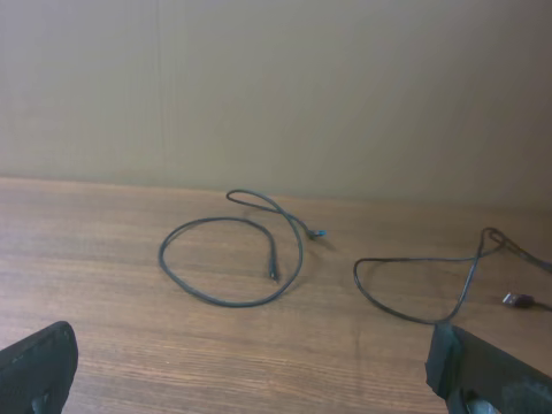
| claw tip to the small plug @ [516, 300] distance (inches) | 16.1 |
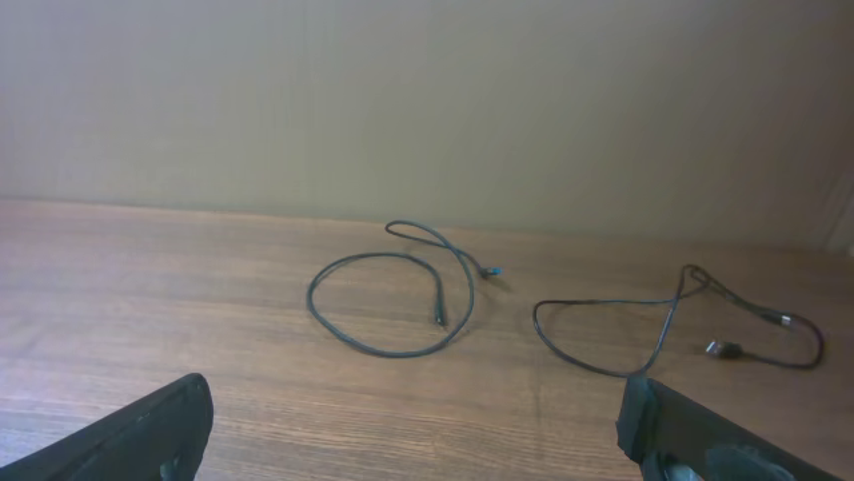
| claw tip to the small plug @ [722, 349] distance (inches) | 16.2 |
